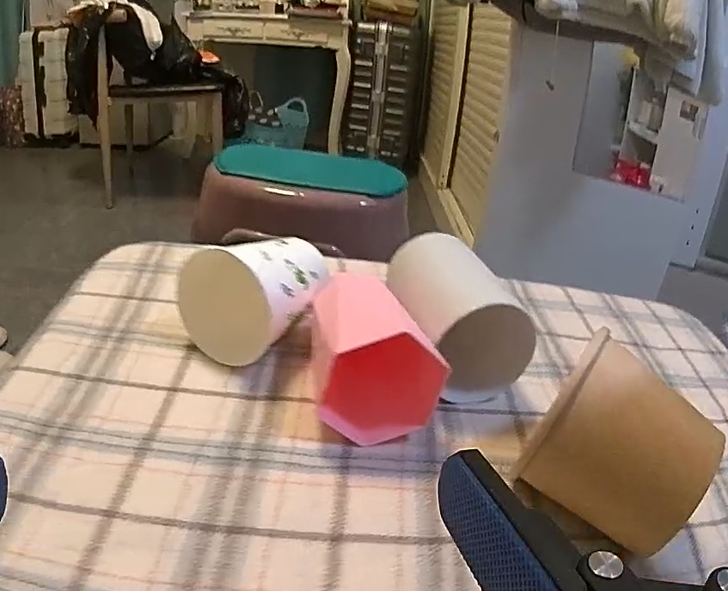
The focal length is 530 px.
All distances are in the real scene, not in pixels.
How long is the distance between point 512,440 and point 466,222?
1481mm

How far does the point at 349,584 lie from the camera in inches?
7.75

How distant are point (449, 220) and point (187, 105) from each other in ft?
5.090

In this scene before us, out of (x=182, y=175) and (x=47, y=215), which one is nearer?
(x=47, y=215)

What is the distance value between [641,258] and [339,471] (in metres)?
1.370

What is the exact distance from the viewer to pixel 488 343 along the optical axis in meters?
0.299

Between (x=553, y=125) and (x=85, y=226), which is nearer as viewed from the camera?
(x=553, y=125)

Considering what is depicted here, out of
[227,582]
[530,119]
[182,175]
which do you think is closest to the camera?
[227,582]

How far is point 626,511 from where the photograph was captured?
0.672ft

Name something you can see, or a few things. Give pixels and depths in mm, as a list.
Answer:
- plaid-clothed table (155, 581): 177 mm
- brown paper cup (617, 458): 207 mm
- grey-white cup (462, 317): 281 mm
- pink hexagonal cup (375, 370): 251 mm
- white printed cup (242, 304): 287 mm

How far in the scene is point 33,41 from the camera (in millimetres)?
2039

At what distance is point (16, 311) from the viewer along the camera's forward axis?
1100mm

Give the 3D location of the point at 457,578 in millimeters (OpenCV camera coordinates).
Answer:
(48, 121, 207)

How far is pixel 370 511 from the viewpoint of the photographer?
23.3 cm

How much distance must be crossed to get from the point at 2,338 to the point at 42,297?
0.769 feet

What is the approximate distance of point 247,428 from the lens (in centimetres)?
26.4

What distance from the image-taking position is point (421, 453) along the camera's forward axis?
27.2 centimetres

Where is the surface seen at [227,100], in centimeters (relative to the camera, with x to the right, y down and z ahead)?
(-43.3, -66.1, 165.2)
